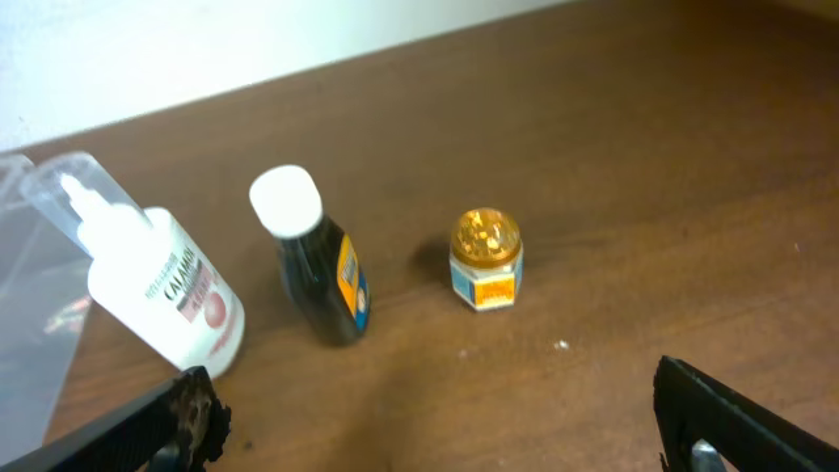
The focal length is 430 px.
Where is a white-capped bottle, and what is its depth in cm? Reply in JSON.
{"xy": [155, 282], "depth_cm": 20.5}
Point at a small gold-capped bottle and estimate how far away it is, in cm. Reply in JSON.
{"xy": [488, 248], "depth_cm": 23.1}
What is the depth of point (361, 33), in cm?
55.9
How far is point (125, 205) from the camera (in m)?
0.197
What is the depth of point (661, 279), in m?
0.260
